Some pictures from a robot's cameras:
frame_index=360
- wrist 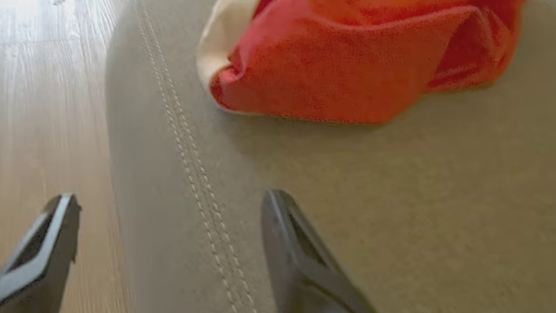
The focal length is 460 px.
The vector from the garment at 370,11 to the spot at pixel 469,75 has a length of 0.08 m.
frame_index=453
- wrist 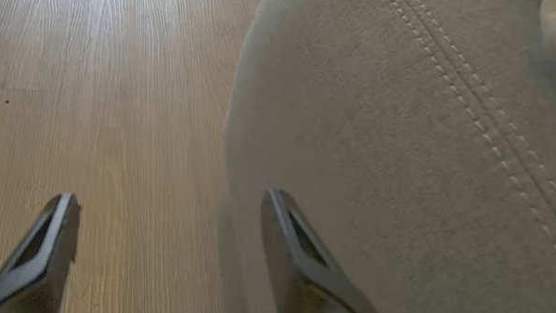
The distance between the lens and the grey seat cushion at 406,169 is 0.20 m.
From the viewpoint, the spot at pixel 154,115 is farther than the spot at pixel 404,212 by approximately 0.40 m.
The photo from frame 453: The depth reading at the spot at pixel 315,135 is 0.26 m.
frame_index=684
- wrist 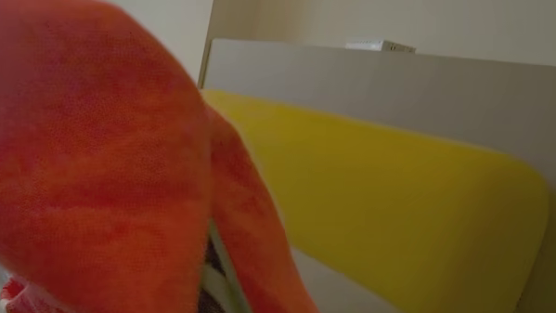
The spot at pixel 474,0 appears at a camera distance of 1.57 m.
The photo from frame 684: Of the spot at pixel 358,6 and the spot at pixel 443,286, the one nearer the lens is the spot at pixel 443,286.
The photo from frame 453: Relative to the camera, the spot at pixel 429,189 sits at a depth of 0.19 m.
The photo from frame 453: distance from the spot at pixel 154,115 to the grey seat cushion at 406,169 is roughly 0.45 m
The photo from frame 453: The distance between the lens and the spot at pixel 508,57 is 0.20 m.
